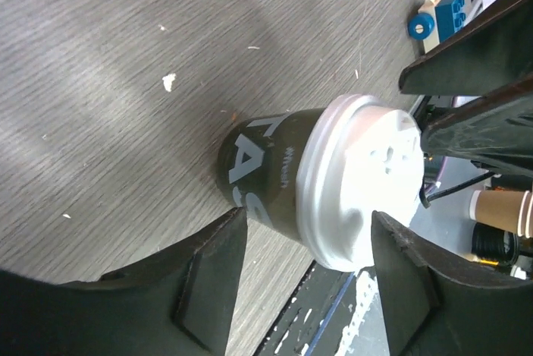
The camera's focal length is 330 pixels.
The cup at pixel (x=318, y=166) sits 0.028 meters from the gripper's fingertips.
